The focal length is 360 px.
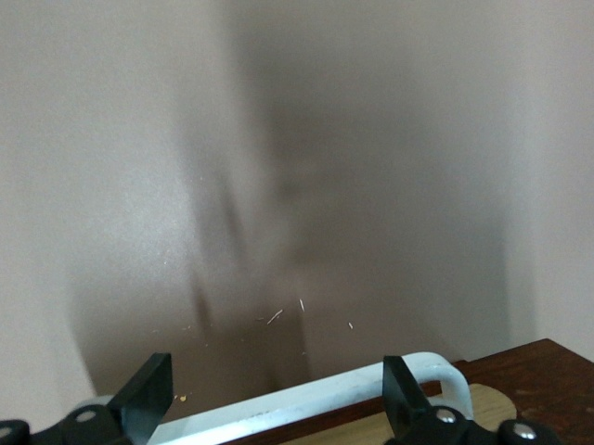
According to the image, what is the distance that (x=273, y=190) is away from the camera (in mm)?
274

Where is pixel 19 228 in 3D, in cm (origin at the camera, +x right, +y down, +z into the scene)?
(-19.5, 0.1, 24.9)

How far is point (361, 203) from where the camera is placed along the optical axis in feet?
0.946

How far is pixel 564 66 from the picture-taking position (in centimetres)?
29.6

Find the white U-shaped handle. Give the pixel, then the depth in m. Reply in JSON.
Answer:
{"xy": [306, 400], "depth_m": 0.153}

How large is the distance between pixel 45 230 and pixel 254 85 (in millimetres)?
180

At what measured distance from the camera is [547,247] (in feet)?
1.069

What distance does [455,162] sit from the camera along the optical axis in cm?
29.6

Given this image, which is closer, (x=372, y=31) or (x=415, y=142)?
(x=372, y=31)

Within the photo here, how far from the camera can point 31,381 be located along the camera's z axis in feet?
0.882

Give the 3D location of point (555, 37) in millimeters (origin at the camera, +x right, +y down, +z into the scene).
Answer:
(208, -154, 290)

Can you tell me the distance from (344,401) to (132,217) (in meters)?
0.194

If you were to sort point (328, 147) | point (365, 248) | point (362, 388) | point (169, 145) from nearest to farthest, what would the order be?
point (362, 388) < point (169, 145) < point (328, 147) < point (365, 248)

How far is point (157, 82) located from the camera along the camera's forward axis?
9.71 inches

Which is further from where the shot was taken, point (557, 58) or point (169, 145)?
point (557, 58)

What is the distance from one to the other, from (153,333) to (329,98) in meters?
0.225

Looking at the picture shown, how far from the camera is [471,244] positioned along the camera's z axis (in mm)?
312

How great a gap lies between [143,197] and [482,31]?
28.9 centimetres
